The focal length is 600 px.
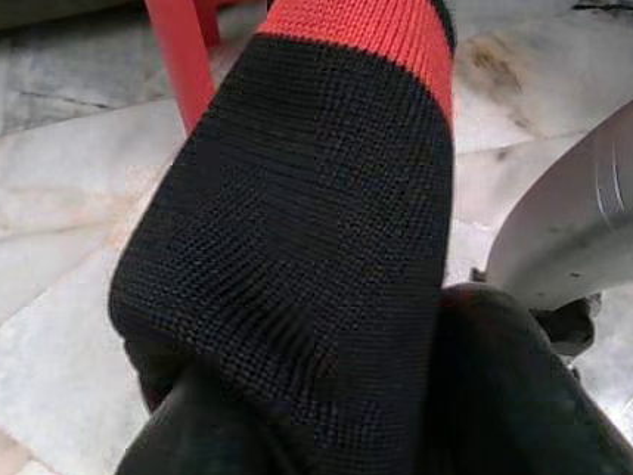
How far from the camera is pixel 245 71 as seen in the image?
3.19 inches

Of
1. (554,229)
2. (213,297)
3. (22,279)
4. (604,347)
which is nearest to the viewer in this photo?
(213,297)

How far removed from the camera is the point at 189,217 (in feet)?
0.23

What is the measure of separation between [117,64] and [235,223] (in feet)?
3.97

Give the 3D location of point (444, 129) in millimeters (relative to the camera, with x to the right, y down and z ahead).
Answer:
(17, -14, 79)

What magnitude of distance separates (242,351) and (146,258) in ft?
0.06

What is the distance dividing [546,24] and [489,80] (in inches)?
6.87

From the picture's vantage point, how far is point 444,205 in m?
0.08

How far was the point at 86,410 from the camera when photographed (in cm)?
81.9

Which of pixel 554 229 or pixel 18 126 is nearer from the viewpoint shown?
pixel 554 229

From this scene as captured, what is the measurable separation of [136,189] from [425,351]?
3.220 ft

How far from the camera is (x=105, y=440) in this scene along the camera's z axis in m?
0.79

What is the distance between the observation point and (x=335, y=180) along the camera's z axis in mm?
71

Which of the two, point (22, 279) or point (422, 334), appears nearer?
point (422, 334)

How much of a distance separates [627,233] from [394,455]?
0.28 metres

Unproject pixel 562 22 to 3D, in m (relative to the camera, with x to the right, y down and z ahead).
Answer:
(0.438, -0.381, 1.090)

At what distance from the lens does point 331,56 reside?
7.7cm

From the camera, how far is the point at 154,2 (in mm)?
788

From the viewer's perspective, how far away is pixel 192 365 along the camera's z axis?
6.4cm

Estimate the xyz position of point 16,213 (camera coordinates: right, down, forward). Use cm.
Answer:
(-50.2, -4.0, 100.7)

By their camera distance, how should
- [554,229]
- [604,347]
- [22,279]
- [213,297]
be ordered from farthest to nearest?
[22,279] > [604,347] > [554,229] > [213,297]
